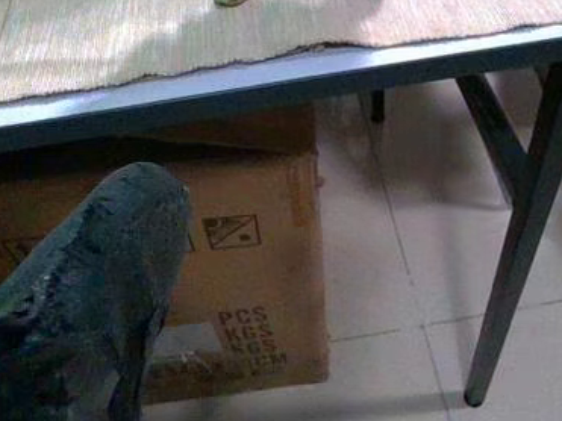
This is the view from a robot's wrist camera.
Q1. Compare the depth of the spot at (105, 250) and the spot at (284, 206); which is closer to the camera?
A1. the spot at (105, 250)

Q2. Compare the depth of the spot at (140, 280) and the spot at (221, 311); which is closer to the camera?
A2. the spot at (140, 280)

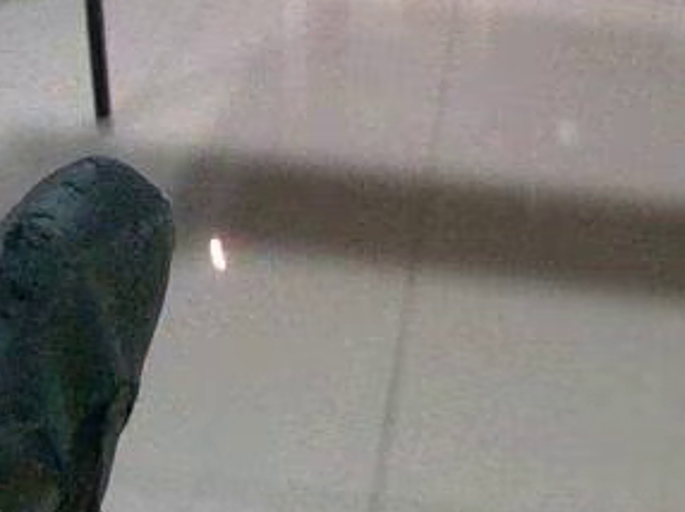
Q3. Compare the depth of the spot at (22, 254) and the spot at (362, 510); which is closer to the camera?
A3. the spot at (22, 254)

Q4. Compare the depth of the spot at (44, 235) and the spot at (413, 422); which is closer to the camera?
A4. the spot at (44, 235)

